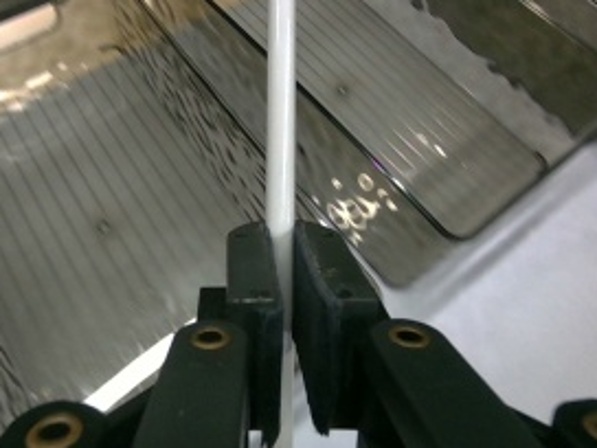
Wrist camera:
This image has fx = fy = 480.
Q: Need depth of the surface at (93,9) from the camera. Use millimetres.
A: About 297 mm.
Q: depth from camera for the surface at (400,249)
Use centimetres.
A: About 25.0 cm.
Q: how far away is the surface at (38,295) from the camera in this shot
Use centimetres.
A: About 24.4 cm.
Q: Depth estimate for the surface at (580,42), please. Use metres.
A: About 0.285 m.
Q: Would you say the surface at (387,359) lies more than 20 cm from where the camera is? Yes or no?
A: No.
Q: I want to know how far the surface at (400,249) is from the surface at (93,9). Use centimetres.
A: About 24.4 cm.
